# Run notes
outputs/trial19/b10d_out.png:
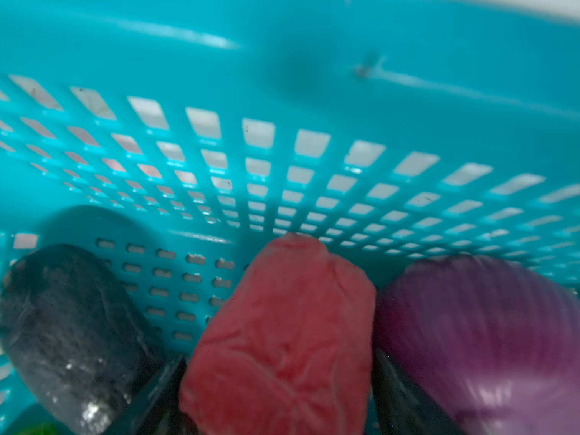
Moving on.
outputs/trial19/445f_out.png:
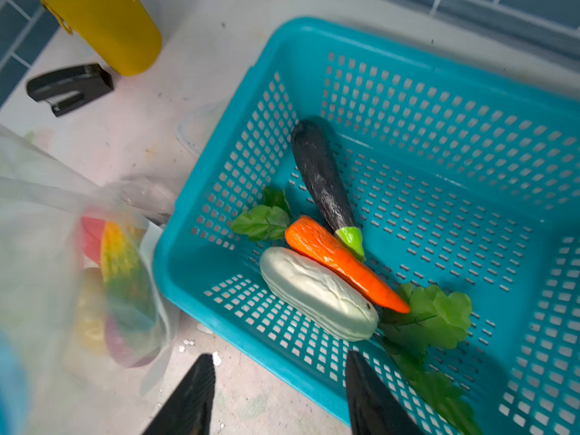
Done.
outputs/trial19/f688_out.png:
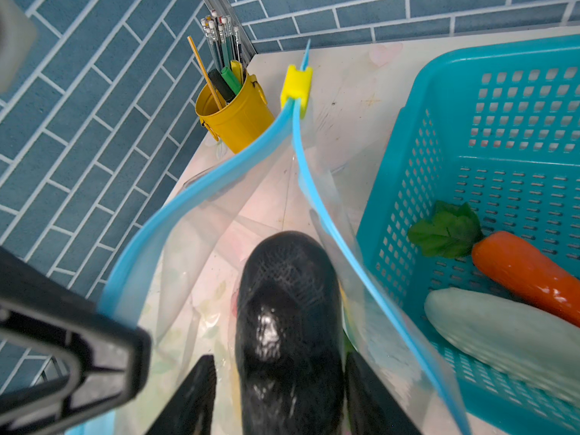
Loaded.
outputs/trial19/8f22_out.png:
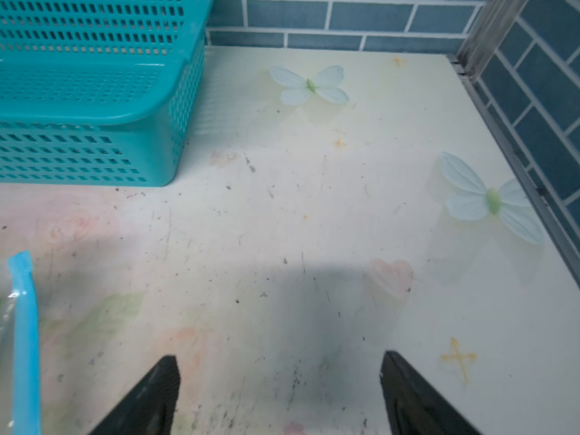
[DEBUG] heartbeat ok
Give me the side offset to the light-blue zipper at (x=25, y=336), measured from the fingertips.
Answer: 171 millimetres to the left
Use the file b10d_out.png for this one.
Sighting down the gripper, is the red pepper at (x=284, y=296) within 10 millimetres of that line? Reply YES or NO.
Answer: NO
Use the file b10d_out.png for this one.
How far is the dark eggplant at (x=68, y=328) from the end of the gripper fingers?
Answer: 74 millimetres
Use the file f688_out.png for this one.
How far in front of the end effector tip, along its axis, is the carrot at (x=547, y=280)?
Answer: 97 millimetres
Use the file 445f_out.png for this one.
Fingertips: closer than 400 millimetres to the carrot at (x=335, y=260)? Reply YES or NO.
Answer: YES
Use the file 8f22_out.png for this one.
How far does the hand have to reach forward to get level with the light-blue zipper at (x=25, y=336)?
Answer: 65 millimetres
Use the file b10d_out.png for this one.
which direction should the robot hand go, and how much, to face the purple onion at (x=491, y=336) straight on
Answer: 65 millimetres to the right and 23 millimetres up
